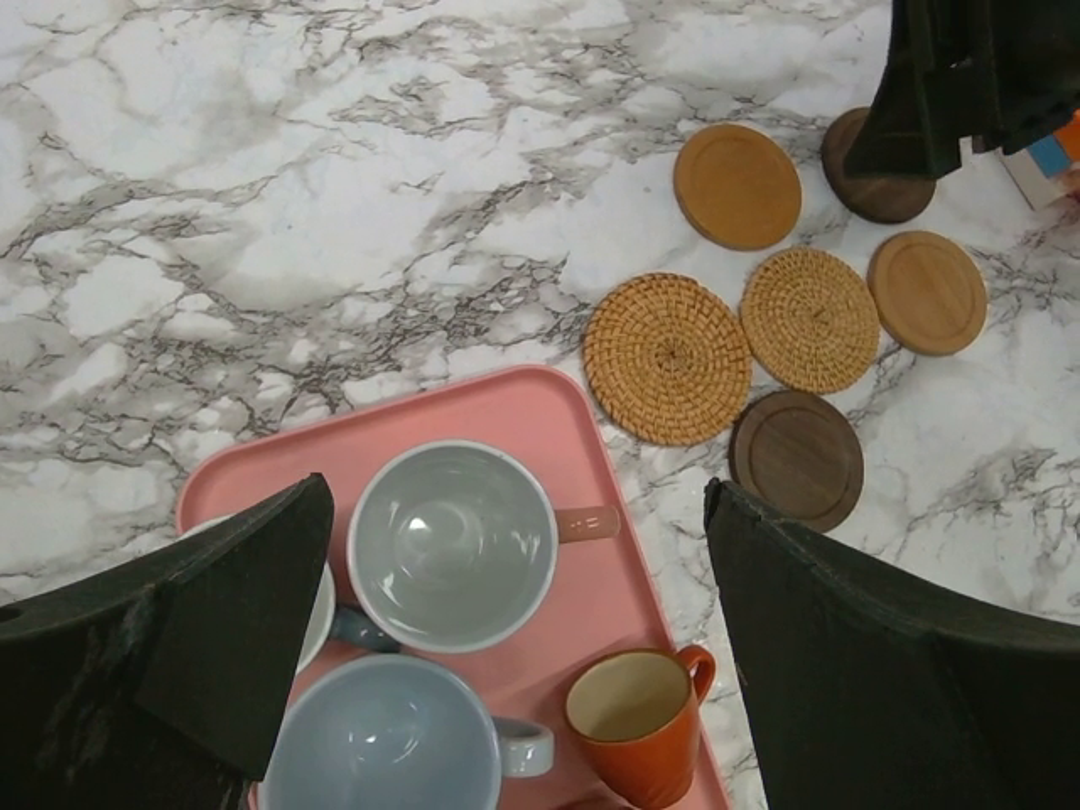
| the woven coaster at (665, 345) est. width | 11 cm |
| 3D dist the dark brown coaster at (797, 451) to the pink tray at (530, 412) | 17 cm |
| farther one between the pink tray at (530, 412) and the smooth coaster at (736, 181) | the smooth coaster |
